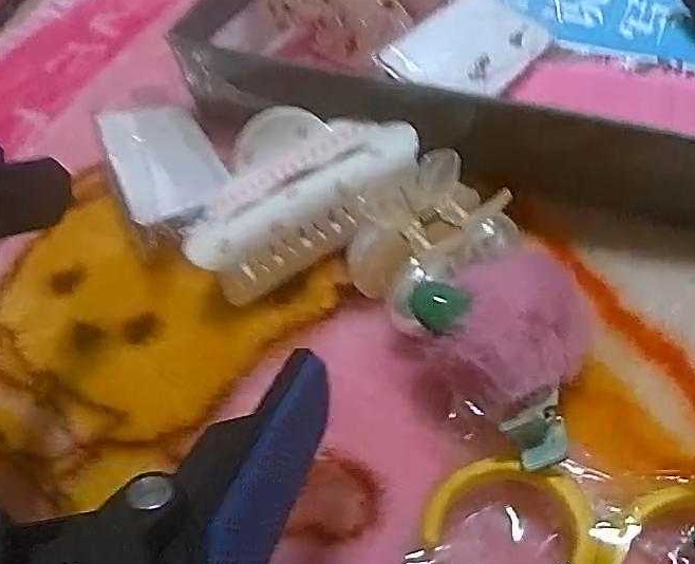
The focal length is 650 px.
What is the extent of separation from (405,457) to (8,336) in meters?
0.160

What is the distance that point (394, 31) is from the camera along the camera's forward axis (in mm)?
229

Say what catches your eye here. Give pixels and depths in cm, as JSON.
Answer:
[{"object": "grey open box", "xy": [635, 157], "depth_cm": 15.6}, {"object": "pink pom-pom", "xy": [519, 339], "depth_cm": 13.2}, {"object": "bag", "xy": [593, 550], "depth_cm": 11.6}]

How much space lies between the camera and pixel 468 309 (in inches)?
5.48

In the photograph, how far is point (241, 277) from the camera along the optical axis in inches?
7.57

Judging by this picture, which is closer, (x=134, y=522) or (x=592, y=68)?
(x=134, y=522)

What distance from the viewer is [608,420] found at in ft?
0.477

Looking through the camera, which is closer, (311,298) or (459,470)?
(459,470)

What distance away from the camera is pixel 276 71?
0.686 feet

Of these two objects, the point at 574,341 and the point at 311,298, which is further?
the point at 311,298

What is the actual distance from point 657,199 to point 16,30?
1.428 feet

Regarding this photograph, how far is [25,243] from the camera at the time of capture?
0.253 m

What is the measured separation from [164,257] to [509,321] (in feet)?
0.440

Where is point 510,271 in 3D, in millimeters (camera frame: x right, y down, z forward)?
(36, -2, 142)

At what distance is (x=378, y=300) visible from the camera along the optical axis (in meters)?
0.185

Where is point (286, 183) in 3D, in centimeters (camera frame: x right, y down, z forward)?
(-1.8, -2.9, 19.1)

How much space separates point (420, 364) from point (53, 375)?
12.9 centimetres

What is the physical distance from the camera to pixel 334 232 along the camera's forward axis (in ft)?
0.625
